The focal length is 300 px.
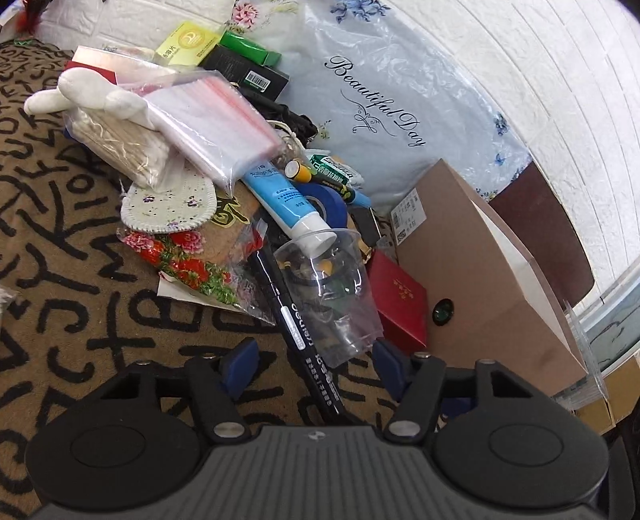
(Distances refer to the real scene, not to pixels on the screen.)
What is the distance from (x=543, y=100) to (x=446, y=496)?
0.559 meters

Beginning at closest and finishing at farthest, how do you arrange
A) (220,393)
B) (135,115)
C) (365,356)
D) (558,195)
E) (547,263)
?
(220,393), (135,115), (365,356), (558,195), (547,263)

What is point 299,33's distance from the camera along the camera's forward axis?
0.287 m

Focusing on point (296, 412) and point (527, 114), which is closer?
point (296, 412)

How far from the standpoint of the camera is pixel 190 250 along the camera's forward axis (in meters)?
0.155

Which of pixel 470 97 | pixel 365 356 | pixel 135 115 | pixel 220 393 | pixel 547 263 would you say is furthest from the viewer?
pixel 547 263

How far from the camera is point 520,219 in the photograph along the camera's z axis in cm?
44.2

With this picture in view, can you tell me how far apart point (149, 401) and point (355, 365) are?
0.548 feet

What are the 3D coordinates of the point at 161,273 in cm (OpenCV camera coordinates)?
(-9.5, 0.1, 16.6)

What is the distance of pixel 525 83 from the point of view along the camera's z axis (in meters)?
0.310

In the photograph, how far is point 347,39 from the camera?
0.942 feet

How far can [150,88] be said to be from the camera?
16.5 centimetres

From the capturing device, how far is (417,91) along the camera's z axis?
32.4cm

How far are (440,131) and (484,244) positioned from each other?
0.208 m

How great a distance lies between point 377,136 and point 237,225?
27.3 cm

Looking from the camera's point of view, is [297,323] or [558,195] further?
[558,195]

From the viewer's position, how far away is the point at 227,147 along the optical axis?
189 mm

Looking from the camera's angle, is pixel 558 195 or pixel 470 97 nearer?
pixel 470 97

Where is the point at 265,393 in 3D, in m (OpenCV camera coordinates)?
(-0.028, 0.070, 0.159)

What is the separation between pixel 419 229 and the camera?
1.153 ft

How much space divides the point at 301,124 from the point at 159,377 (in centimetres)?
32.1

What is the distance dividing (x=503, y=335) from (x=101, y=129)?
0.334 metres

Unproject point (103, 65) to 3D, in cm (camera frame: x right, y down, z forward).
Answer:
(-19.7, -19.0, 17.1)
